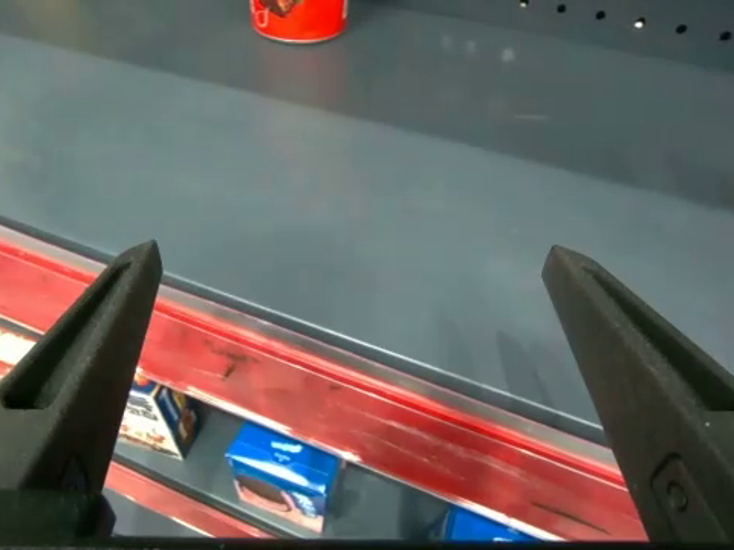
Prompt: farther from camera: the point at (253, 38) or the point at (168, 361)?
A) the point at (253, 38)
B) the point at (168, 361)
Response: A

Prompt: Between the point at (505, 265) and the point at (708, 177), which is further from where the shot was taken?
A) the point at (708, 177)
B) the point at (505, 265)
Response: A

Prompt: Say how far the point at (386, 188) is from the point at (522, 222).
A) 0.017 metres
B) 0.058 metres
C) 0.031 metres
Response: B

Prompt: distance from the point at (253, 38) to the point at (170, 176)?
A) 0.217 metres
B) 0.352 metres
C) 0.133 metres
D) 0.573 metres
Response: C

